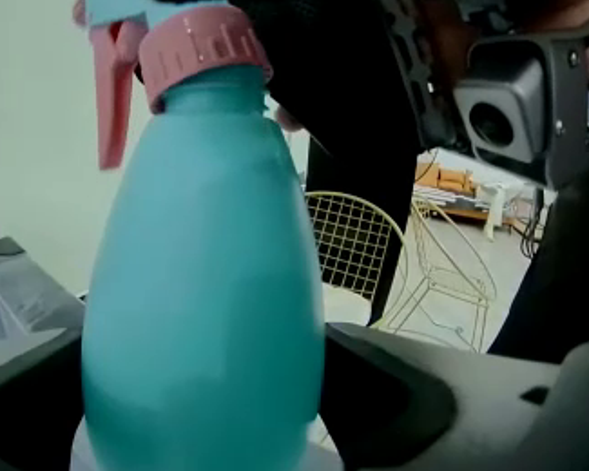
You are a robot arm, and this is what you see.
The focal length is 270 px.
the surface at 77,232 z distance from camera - 50 centimetres.
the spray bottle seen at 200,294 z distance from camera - 6 centimetres.
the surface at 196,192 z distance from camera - 6 centimetres.
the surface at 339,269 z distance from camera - 106 centimetres.
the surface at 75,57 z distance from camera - 37 centimetres.
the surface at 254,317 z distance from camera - 7 centimetres.
